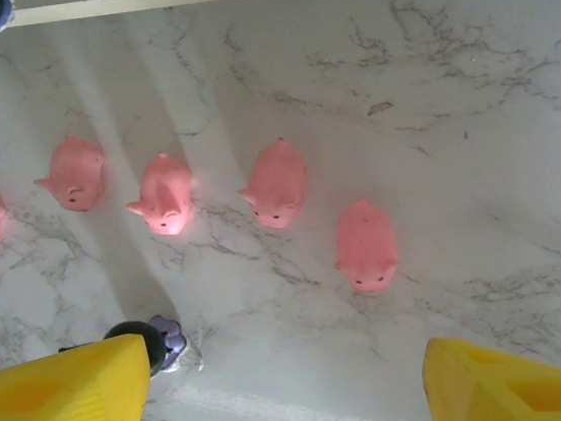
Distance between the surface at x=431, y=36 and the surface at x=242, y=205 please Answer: About 14.5 cm.
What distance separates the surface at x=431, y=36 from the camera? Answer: About 21.8 cm.
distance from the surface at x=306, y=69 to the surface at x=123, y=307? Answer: About 19.3 cm.
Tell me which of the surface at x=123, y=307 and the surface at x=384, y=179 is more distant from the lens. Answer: The surface at x=123, y=307.
